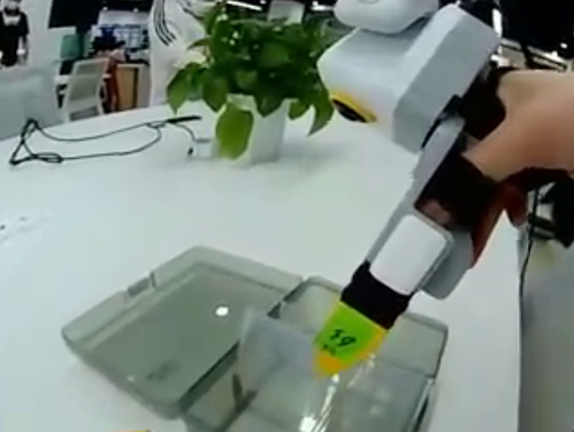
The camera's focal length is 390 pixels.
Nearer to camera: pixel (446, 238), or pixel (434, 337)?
pixel (446, 238)
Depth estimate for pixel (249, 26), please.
66.5 cm
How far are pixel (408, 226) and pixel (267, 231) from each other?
34.3 cm
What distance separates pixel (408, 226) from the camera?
14.3 cm
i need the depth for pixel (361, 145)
102.7 cm
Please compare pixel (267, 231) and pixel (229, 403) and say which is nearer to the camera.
pixel (229, 403)
